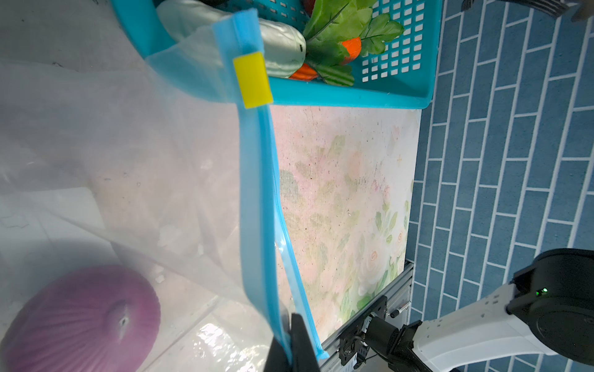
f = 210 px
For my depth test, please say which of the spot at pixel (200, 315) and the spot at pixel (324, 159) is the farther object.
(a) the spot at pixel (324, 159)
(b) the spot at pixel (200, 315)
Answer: a
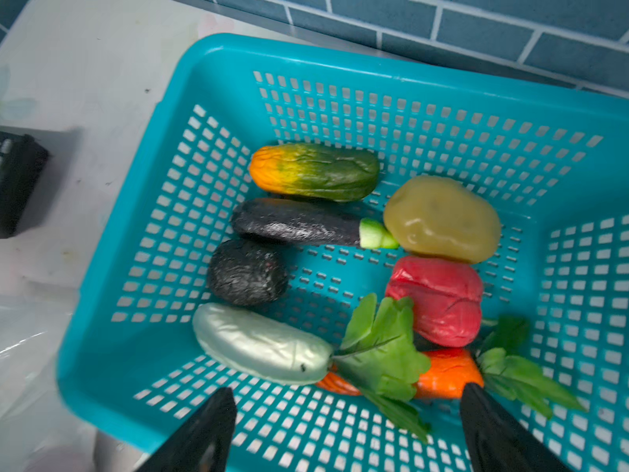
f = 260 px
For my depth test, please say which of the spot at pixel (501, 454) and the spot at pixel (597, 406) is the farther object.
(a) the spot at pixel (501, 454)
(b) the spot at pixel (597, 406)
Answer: b
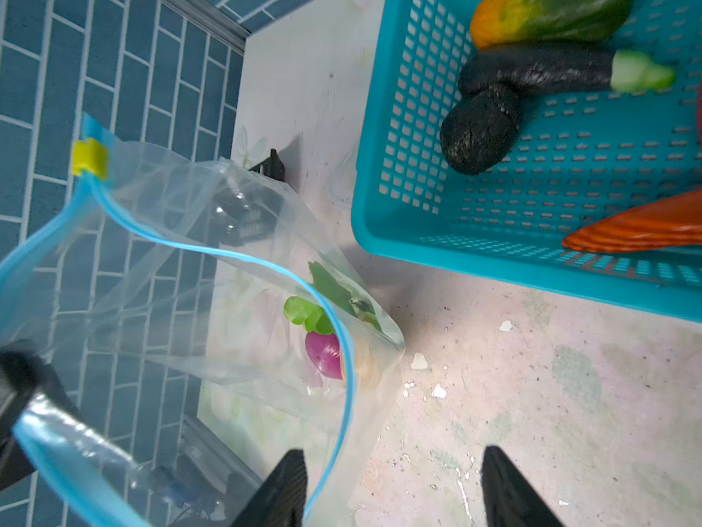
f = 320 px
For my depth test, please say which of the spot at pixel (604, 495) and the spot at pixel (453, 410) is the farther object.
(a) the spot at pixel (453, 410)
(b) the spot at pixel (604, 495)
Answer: a
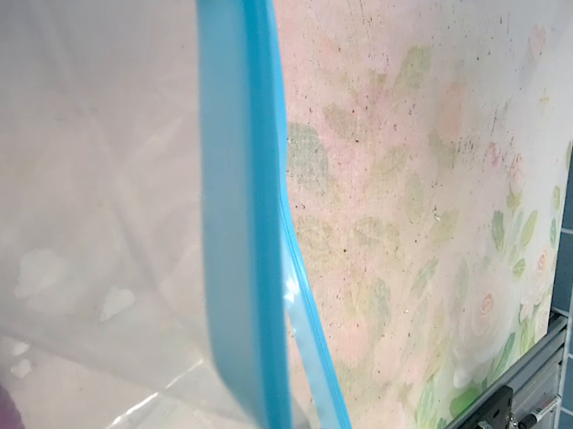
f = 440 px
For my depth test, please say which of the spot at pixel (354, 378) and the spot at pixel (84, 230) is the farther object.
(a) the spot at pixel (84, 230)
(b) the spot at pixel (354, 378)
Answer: b
